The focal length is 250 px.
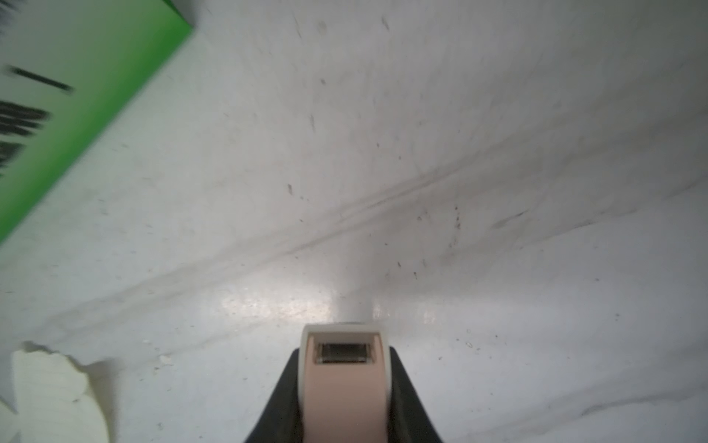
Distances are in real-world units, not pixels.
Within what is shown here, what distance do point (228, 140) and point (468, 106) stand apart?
11.5 cm

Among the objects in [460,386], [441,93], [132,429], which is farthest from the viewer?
[132,429]

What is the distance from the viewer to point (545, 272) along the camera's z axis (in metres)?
0.121

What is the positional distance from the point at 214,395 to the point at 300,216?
0.118 m

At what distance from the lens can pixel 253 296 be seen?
0.137 metres

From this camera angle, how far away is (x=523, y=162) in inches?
4.48

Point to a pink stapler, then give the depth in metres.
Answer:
[343, 383], 0.072 metres

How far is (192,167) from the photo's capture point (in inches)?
5.00

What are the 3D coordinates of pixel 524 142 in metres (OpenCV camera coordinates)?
(0.082, -0.034, 0.112)

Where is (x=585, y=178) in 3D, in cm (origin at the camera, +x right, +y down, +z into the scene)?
(11.0, -1.8, 11.2)

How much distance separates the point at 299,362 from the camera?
76 mm

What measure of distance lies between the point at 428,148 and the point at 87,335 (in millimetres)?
222

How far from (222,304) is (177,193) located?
2.39 inches

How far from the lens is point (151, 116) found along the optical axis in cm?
12.4

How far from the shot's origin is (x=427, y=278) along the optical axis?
12.7 cm

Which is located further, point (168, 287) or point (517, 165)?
point (168, 287)

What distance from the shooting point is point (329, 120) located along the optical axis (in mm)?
118

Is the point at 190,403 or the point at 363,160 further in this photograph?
the point at 190,403
